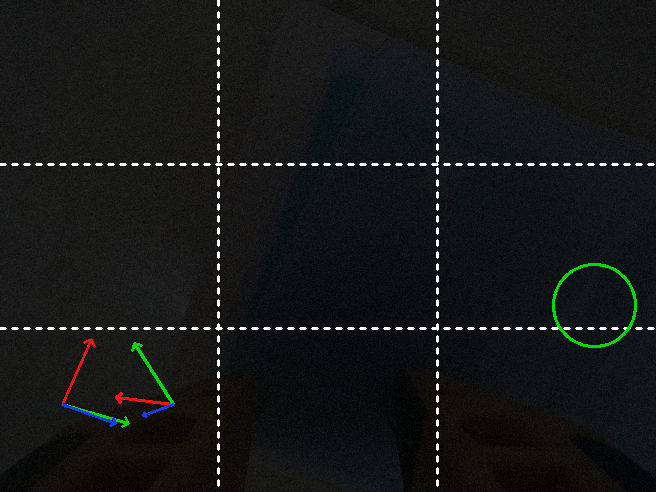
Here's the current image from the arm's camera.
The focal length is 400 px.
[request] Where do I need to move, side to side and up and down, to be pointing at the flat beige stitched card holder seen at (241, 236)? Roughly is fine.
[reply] Left by 2 cm and up by 3 cm
